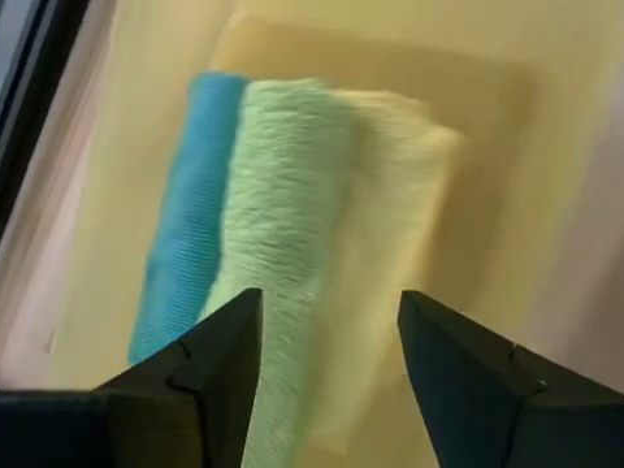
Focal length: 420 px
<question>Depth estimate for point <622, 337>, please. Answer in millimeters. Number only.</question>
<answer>174</answer>
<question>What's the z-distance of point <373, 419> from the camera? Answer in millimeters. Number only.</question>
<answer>206</answer>
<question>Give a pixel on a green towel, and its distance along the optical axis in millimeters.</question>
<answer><286, 195>, 158 mm</answer>
